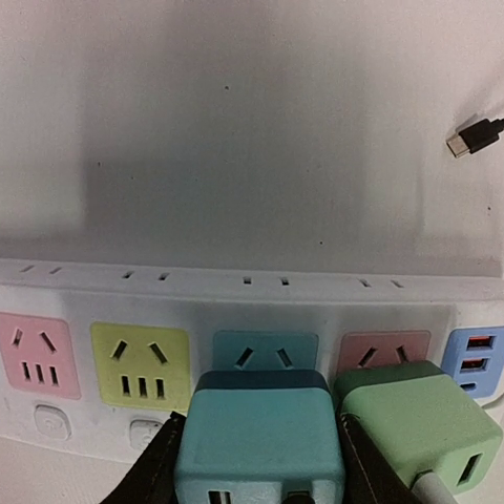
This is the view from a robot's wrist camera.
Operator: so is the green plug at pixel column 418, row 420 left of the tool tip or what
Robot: no
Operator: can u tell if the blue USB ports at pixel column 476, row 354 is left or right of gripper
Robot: Easy: right.
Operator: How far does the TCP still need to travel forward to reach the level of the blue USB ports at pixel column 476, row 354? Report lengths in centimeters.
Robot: It's 2.7 centimeters.
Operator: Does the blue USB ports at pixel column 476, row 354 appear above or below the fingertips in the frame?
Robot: The blue USB ports at pixel column 476, row 354 appears above the fingertips in the frame.
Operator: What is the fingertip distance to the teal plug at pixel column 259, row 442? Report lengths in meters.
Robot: The teal plug at pixel column 259, row 442 is 0.019 meters away.
